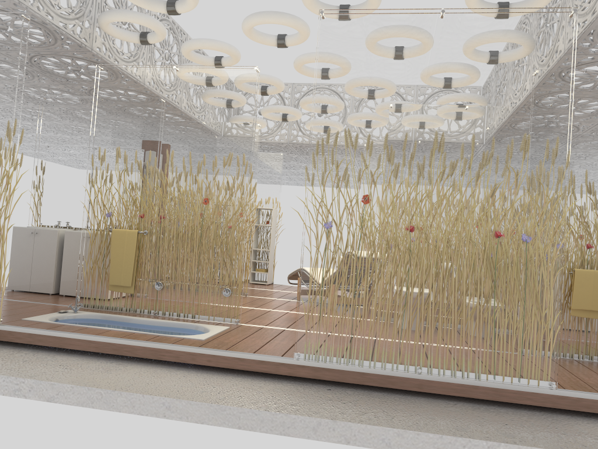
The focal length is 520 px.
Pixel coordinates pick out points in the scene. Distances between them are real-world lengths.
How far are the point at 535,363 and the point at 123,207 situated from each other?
13.5 feet

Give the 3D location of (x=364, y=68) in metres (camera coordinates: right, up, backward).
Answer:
(0.48, 1.14, -3.79)

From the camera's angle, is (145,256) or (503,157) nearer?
(503,157)

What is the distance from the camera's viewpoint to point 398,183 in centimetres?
371

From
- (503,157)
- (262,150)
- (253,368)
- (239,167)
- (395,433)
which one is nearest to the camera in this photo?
(395,433)

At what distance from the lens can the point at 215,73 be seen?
533 centimetres

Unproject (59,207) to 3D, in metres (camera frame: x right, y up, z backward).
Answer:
(-3.21, 0.22, -6.94)

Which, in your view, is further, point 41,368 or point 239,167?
point 239,167

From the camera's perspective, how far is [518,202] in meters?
3.56

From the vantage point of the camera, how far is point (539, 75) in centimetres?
357

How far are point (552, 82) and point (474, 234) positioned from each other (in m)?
1.17

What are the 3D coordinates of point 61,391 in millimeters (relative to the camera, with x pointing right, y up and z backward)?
(-1543, -1087, -3366)

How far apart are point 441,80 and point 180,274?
3.14m

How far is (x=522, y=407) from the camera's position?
3.60 metres

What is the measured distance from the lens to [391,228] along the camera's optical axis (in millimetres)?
3705

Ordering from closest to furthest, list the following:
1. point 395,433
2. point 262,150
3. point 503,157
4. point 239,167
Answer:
point 395,433 < point 503,157 < point 239,167 < point 262,150

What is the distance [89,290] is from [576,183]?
4894mm

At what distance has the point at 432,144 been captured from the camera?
3.68 m

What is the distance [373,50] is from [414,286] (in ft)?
5.70

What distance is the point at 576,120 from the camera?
4691mm

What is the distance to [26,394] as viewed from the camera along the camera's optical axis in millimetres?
3409

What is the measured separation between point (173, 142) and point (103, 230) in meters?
1.19

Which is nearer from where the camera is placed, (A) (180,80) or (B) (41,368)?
(B) (41,368)
